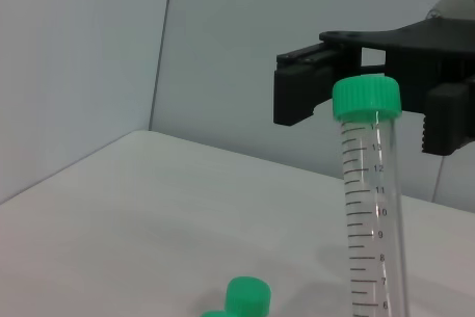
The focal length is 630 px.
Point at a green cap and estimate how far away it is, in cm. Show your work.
Pixel: (248, 294)
Opposite edges: (227, 296), (269, 302)
Span in pixels = √((269 − 227)² + (302 − 296)²) = 42 px
Real span ≈ 2.0 cm
Depth = focal length × real span ÷ span in pixels = 630 × 2.0 ÷ 42 = 30.0 cm
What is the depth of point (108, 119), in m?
0.754
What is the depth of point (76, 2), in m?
0.626
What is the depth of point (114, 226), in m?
0.577
